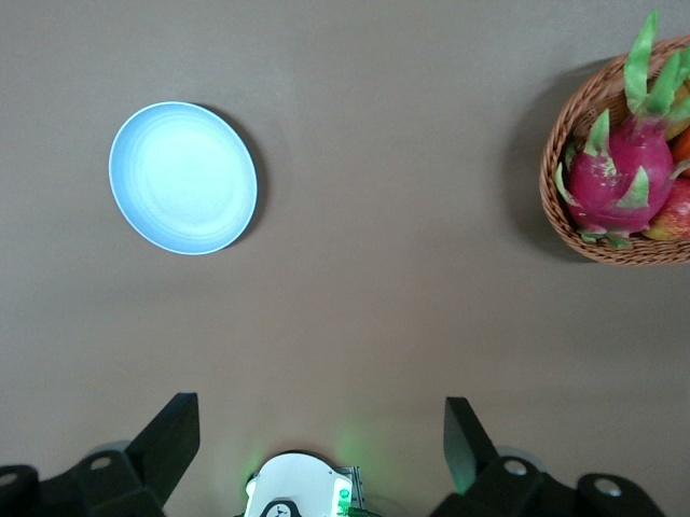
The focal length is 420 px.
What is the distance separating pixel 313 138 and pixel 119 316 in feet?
1.360

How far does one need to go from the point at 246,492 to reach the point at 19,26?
786 mm

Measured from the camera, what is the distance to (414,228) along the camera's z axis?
56.5cm

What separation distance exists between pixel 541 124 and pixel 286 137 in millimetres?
318

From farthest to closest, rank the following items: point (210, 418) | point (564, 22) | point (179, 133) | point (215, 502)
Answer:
point (215, 502) → point (210, 418) → point (179, 133) → point (564, 22)

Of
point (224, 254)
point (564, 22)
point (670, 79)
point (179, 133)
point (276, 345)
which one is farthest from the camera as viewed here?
point (276, 345)

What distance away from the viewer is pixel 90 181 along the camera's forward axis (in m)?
0.579

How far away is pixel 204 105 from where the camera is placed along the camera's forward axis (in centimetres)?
53.1

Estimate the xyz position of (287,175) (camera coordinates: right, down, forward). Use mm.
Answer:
(-81, -117, 553)

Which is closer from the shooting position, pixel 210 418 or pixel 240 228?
pixel 240 228

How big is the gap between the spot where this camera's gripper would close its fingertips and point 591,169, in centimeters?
40.6

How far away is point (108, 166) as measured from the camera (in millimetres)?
570

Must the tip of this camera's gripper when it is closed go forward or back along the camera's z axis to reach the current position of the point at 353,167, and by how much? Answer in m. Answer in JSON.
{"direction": "forward", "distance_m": 0.379}

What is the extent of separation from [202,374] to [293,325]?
0.602ft

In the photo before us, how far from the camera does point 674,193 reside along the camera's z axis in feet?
1.493

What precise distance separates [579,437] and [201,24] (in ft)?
2.632

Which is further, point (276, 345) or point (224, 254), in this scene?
point (276, 345)

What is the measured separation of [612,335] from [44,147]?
83.9cm

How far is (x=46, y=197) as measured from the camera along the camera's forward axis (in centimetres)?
59.4

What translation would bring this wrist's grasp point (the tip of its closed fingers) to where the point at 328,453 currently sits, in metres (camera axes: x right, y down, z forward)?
(-0.024, 0.265, 0.548)

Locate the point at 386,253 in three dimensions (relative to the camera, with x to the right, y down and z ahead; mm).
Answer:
(53, -13, 580)

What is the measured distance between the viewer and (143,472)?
0.113m

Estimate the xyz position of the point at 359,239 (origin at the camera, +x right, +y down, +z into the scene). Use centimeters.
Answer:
(1.5, -3.2, 57.6)

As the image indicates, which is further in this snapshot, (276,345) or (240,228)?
(276,345)

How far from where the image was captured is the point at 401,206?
556 millimetres

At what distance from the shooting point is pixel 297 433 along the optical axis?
70.2 centimetres

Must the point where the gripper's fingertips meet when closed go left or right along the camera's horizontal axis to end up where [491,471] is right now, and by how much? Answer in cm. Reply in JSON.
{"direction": "right", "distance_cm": 4.6}
